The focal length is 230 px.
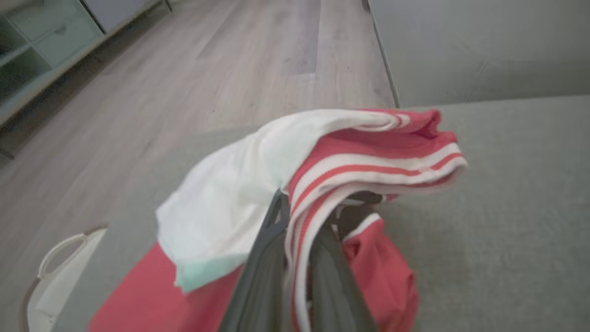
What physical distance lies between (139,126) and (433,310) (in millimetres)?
1214

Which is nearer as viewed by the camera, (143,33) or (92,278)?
(92,278)

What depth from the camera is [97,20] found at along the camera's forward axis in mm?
1425

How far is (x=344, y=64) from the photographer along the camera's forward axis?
101.3 cm

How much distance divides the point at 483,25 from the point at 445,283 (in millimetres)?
451

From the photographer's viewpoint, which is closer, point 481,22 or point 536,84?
point 536,84

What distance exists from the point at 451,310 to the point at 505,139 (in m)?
0.15

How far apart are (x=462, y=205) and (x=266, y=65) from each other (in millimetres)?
1162

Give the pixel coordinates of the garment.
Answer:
(248,171)

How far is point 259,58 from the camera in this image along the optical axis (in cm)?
117.7

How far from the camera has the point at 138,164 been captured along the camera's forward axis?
85.2 centimetres

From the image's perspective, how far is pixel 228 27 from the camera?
60.64 inches

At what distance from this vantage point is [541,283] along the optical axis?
118mm

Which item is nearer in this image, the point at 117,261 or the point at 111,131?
the point at 117,261

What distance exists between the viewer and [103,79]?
141.1cm

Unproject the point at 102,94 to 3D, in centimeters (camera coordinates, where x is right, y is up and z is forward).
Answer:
(-112.9, 48.0, 128.1)

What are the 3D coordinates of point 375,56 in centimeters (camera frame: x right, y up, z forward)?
(36.6, 54.1, 100.9)

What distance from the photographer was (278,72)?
106.7 cm
